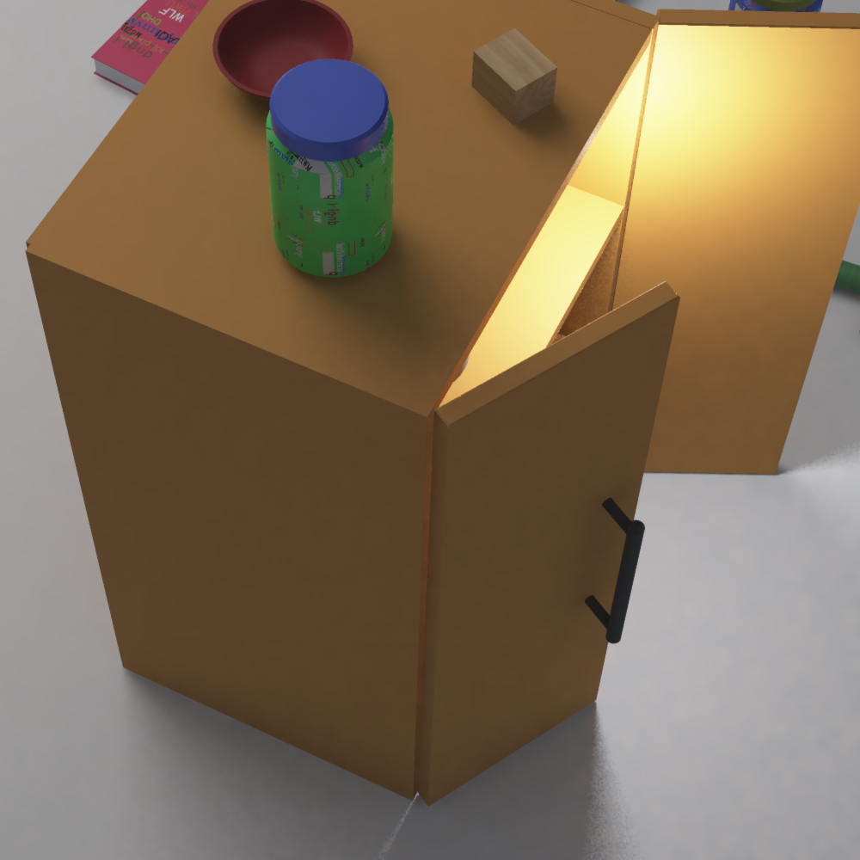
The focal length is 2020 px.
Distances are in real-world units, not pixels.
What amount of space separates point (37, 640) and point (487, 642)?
434 millimetres

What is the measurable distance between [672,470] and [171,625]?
1.532 ft

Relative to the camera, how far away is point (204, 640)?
149.1cm

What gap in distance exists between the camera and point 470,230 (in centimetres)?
117.8

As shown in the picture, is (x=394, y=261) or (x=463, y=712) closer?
(x=394, y=261)

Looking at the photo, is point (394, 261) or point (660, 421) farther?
point (660, 421)

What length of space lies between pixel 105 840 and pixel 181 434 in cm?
42.4

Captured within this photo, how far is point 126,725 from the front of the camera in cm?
158.2

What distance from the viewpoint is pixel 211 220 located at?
117.8cm

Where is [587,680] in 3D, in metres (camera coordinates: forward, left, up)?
(1.553, -0.121, -0.193)

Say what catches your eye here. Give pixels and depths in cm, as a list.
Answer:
- bowl (277,41): 125.2 cm

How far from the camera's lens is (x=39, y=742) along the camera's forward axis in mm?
1573

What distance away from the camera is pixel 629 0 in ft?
6.65

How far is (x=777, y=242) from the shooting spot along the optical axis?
145.6cm

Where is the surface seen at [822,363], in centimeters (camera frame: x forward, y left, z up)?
(178.7, -34.7, 5.9)

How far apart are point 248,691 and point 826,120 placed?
59.8cm

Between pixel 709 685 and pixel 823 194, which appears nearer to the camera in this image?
pixel 823 194

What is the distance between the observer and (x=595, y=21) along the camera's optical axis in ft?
4.17
